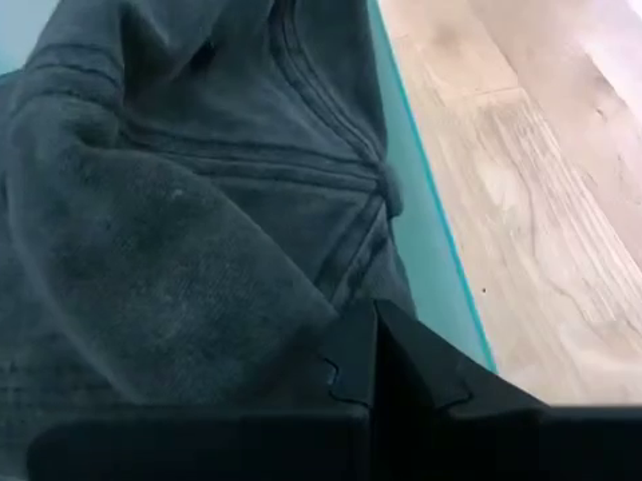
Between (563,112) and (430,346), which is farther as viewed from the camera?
(563,112)

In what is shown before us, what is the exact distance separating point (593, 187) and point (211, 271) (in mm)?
185

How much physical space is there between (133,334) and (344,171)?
0.234 feet

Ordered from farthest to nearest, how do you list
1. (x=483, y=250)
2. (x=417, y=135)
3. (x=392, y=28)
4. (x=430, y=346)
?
1. (x=392, y=28)
2. (x=417, y=135)
3. (x=483, y=250)
4. (x=430, y=346)

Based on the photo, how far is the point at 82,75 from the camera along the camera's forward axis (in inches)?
4.44

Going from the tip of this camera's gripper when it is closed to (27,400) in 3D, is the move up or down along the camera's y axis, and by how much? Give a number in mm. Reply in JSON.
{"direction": "down", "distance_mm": 22}

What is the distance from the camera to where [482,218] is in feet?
0.64

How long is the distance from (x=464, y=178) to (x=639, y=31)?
16.0 cm

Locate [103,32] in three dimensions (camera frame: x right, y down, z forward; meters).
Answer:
(-0.059, -0.057, 0.119)

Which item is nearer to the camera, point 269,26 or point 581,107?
point 269,26

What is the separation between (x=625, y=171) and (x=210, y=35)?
0.643ft

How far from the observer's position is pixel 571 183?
20.2cm

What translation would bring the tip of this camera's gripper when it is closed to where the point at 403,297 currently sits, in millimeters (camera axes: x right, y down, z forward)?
(10, -4, 10)

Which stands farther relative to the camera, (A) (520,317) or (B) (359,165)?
(A) (520,317)

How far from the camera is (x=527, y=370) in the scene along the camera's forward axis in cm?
16.2

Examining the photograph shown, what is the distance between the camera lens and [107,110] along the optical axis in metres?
0.12

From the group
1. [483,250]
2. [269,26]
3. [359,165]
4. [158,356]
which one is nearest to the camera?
[158,356]

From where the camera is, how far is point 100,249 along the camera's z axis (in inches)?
3.89

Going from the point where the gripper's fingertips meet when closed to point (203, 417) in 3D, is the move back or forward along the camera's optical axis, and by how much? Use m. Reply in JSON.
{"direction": "back", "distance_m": 0.074}

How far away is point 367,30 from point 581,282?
13.4 cm

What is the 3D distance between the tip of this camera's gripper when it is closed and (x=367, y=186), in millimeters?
40

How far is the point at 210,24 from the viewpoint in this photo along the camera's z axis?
0.470 ft

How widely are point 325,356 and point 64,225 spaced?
0.07 m

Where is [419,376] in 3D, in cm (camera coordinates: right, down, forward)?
(1.5, 2.1, 6.6)

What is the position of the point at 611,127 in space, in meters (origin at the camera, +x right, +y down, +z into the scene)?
(0.149, -0.058, 0.218)

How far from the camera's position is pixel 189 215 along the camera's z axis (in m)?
0.10

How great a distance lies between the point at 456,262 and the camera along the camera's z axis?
0.19 meters
